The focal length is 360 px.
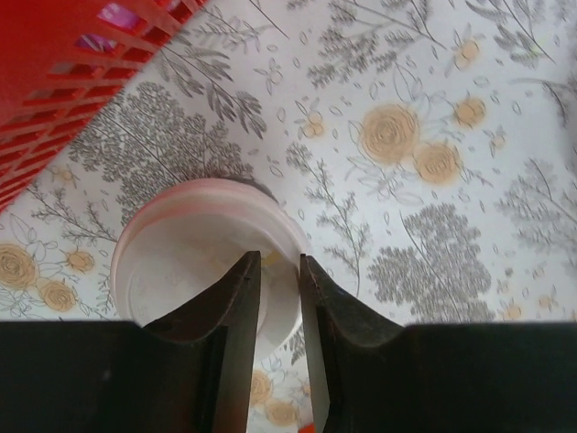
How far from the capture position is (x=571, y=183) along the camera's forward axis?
256mm

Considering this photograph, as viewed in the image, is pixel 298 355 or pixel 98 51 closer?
pixel 298 355

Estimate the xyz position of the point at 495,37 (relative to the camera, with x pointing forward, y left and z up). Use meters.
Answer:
(0.228, -0.132, 0.114)

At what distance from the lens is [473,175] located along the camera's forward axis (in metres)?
0.254

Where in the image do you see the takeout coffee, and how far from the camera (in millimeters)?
(193, 272), 156 millimeters

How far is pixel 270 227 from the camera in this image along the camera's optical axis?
5.66 inches

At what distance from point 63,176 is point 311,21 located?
20.2cm

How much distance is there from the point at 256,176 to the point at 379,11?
13.1 centimetres

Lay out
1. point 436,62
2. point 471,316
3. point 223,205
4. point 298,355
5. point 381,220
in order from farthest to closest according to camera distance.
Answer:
point 471,316 > point 381,220 > point 436,62 > point 223,205 > point 298,355

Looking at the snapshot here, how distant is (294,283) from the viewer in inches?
4.18

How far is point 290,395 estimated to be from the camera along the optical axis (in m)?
0.056

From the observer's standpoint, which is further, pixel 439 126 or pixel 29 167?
pixel 439 126

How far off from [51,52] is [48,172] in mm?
164

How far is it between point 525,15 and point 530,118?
0.064 metres

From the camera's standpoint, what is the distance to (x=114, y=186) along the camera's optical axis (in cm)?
25.7

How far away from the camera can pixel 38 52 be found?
0.377 ft

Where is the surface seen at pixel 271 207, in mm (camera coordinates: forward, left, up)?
(146, 7, 4)

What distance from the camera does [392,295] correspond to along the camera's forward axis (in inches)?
11.12
